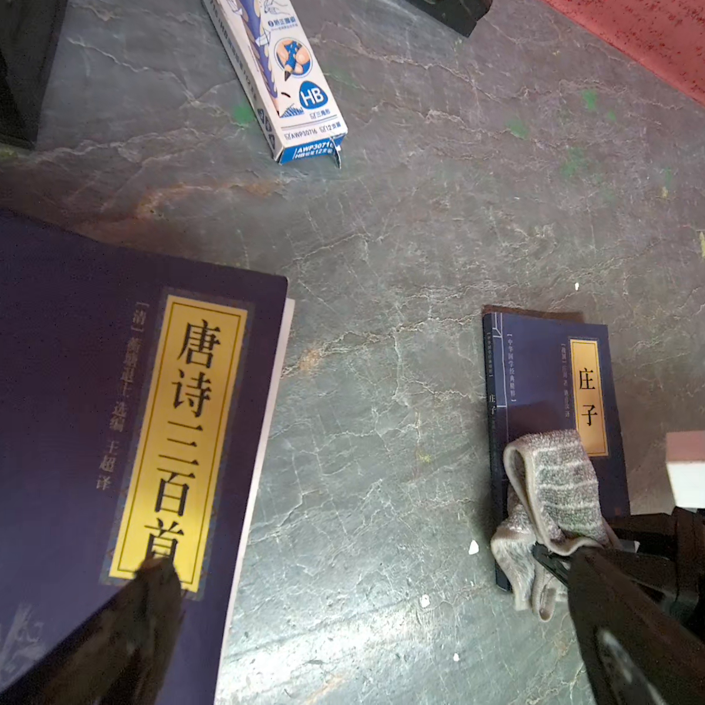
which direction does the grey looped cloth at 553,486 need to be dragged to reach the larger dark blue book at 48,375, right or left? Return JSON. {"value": "left"}
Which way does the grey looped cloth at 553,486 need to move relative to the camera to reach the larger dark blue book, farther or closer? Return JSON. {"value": "closer"}
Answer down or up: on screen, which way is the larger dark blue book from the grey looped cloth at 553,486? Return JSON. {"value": "up"}
